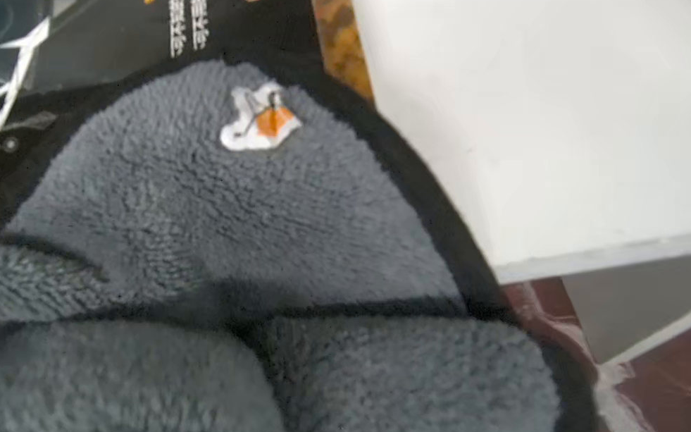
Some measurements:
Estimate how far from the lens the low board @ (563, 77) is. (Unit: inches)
5 in, roughly.
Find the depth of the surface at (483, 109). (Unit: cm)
The camera is 13 cm from the surface at (483, 109).
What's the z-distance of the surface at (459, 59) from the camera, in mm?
143 mm, roughly.
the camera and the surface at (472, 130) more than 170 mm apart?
no
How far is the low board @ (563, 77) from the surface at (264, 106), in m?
~0.09 m
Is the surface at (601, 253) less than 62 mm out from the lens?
no
